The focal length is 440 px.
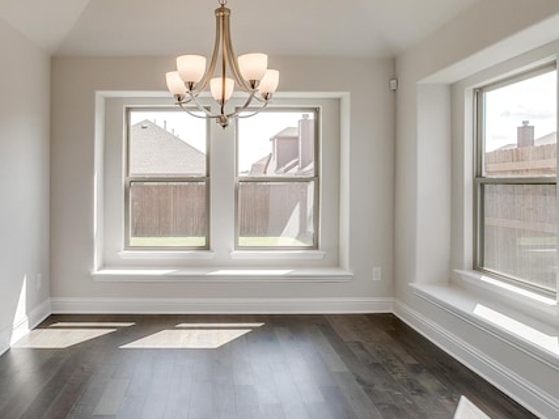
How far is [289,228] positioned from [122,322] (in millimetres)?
1931

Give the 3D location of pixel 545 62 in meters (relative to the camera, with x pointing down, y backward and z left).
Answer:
(-0.96, -3.05, -1.71)

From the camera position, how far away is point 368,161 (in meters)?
4.44

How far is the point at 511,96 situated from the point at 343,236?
1952mm

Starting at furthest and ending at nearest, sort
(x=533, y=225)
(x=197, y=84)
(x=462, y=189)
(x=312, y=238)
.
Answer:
(x=312, y=238), (x=462, y=189), (x=533, y=225), (x=197, y=84)

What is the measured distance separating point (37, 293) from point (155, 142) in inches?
72.8

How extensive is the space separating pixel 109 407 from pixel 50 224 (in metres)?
2.18

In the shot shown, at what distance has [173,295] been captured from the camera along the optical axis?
14.0ft

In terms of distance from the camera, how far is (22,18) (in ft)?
10.2

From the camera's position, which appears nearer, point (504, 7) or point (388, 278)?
point (504, 7)

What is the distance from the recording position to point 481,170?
3864 mm

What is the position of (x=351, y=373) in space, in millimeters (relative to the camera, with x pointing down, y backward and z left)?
(1085, -3106, -463)

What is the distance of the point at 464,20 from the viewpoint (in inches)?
127

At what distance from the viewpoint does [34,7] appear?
3.08m

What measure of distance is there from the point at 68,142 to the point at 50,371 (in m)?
2.10

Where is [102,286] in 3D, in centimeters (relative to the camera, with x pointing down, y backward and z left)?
(74, -416, 170)

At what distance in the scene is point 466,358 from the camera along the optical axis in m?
3.37

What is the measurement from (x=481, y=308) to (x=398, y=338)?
722 millimetres

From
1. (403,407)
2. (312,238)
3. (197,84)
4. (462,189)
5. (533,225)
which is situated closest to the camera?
(197,84)

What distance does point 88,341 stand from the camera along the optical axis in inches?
136

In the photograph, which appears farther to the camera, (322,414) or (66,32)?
(66,32)

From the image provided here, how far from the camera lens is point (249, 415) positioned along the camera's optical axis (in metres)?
2.51

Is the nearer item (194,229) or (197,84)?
(197,84)
